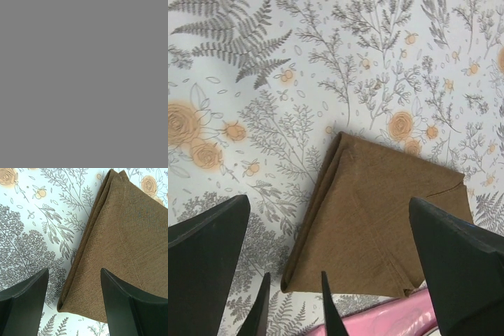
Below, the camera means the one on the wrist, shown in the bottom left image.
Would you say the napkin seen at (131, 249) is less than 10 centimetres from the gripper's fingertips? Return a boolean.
False

